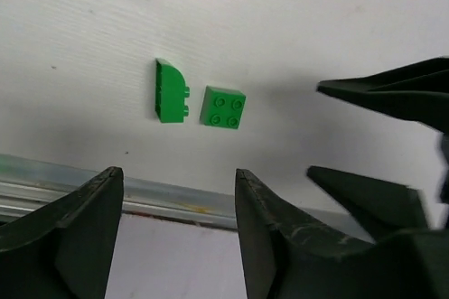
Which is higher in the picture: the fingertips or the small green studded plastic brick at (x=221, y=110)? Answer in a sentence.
The small green studded plastic brick at (x=221, y=110) is higher in the picture.
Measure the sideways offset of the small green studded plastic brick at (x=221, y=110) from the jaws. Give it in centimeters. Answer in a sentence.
In the left-right direction, the small green studded plastic brick at (x=221, y=110) is displaced from the claw by 3.2 cm right.
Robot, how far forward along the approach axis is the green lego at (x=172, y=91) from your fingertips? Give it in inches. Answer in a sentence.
In the gripper's forward direction, the gap from the tips to the green lego at (x=172, y=91) measures 4.8 in.
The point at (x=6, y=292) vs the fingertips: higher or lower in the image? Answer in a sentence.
In the image, the point at (x=6, y=292) appears lower than the fingertips.
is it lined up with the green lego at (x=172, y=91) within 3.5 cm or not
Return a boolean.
False
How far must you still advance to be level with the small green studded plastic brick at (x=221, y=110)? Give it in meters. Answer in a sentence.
The small green studded plastic brick at (x=221, y=110) lies ahead of the gripper tips, along the gripper axis, by 0.131 m.
